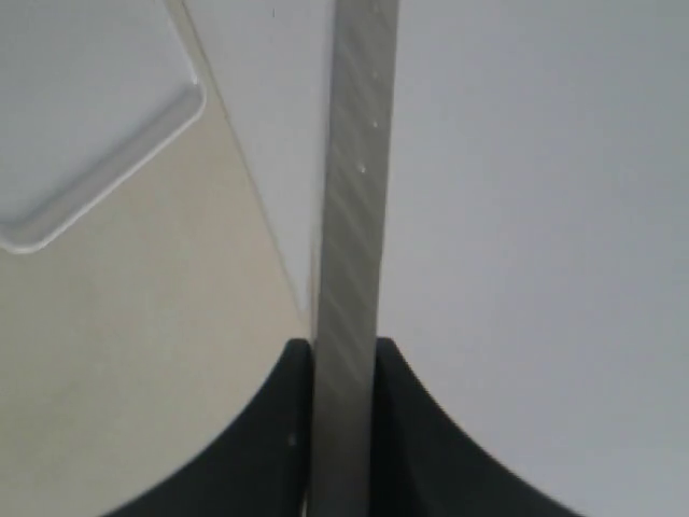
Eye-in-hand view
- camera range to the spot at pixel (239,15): 53.5cm
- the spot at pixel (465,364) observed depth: 61.6cm
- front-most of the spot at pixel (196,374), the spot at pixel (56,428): the spot at pixel (56,428)
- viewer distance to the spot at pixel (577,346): 52.4cm
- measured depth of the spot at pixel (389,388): 9.2cm
